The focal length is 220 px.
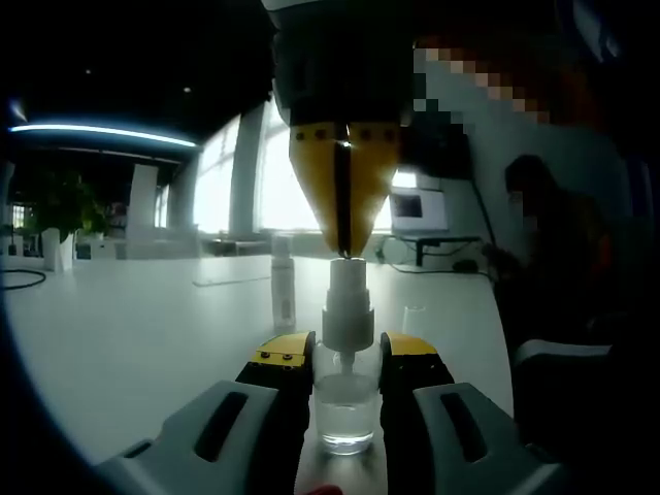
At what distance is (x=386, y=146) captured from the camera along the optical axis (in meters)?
0.08

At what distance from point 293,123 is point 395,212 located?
38.25 inches

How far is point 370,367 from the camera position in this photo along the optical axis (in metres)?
0.08

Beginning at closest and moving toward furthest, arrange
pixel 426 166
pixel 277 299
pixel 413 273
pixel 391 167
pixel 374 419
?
pixel 391 167 < pixel 374 419 < pixel 277 299 < pixel 413 273 < pixel 426 166

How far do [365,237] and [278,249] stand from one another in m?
0.20

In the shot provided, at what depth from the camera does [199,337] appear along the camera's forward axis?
201 millimetres

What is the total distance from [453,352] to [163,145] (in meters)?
4.79

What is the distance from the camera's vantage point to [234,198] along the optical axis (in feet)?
8.30

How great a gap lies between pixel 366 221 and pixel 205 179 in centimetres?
391.1

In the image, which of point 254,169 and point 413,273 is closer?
point 413,273

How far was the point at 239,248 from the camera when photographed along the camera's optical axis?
174.0cm

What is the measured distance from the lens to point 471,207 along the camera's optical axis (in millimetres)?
969

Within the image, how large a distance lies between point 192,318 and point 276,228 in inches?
73.47

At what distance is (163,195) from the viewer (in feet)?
12.74

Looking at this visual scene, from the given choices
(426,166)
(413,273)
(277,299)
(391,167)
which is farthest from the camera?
(426,166)

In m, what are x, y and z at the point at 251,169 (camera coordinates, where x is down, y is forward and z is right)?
(-0.791, 2.327, -0.982)

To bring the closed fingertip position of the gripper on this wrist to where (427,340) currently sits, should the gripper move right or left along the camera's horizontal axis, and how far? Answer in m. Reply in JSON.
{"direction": "right", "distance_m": 0.111}

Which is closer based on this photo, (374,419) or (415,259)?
(374,419)

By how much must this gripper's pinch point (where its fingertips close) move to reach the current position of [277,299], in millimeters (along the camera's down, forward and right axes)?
(27, 140, -71)

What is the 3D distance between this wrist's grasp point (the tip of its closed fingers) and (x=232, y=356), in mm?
130

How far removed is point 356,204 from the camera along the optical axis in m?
0.08

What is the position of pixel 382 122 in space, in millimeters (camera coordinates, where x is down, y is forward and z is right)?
(-47, 79, 19)

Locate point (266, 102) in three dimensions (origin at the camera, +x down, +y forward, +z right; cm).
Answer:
(-165.9, 222.9, -85.1)

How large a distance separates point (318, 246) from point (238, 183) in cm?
149.5

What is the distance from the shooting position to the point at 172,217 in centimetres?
423.3

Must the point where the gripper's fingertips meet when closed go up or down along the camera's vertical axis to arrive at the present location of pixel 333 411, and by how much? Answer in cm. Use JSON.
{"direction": "down", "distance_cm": 6.6}

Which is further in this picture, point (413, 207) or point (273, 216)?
point (273, 216)
